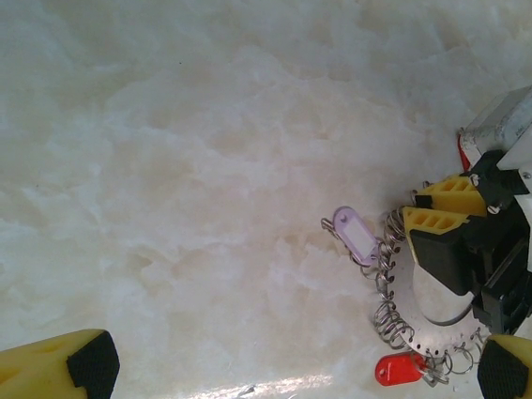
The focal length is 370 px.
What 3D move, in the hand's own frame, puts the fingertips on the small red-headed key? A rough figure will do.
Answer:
right: 80mm, down: 164mm, forward: 140mm
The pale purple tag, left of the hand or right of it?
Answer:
right
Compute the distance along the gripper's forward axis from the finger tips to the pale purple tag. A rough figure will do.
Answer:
170mm
